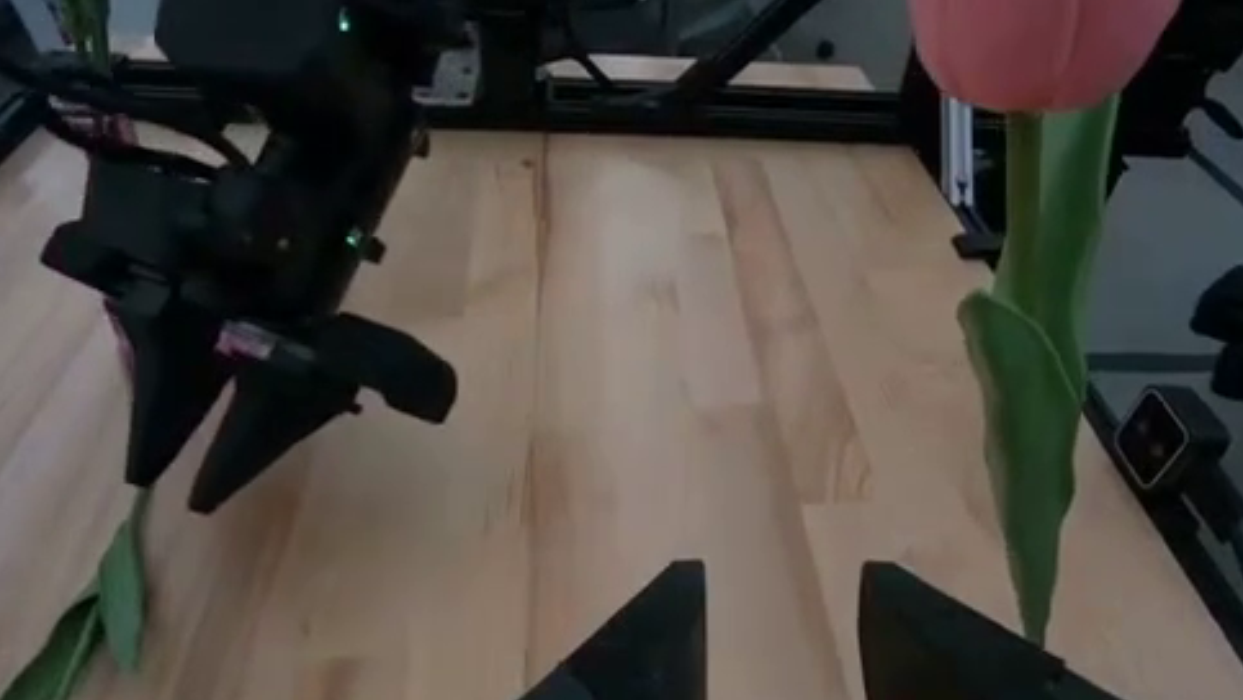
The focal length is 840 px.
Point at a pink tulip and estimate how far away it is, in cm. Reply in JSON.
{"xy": [1022, 50], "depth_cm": 9.9}
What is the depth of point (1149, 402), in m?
0.456
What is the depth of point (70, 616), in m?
0.353
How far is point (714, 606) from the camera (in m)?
0.392
